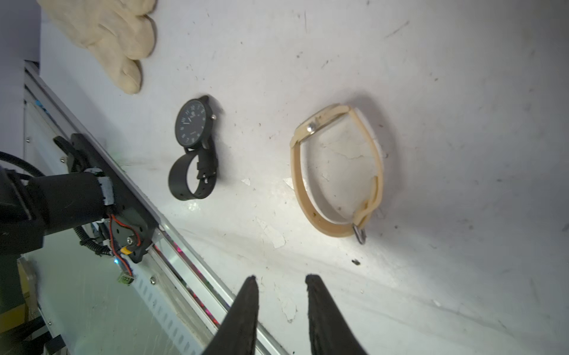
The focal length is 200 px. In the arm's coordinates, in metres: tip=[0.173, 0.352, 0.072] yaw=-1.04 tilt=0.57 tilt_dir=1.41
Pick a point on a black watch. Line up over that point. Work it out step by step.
Black watch: pixel (194, 148)
Spot straight below the gripper: (317, 238)
Offset right in the picture: about -0.102 m
Offset up in the picture: about 0.062 m
Picture right, in the arm's axes = (cos(yaw), sin(yaw)) = (cos(-1.04), sin(-1.04)) = (0.506, -0.862)
Picture up, in the arm's axes = (-sin(yaw), cos(yaw)) = (0.862, 0.506)
Move = offset right * picture right + offset up * picture up = -0.102 * (0.506, -0.862) + 0.062 * (0.862, 0.506) = (0.002, 0.119) m
Goal = tip + move = (0.173, 0.352) + (0.002, 0.119) = (0.175, 0.471) m
Length of the move = sqrt(0.002^2 + 0.119^2) = 0.119 m
Lined up before moving (within 0.02 m)? 0.119 >= 0.02, so no
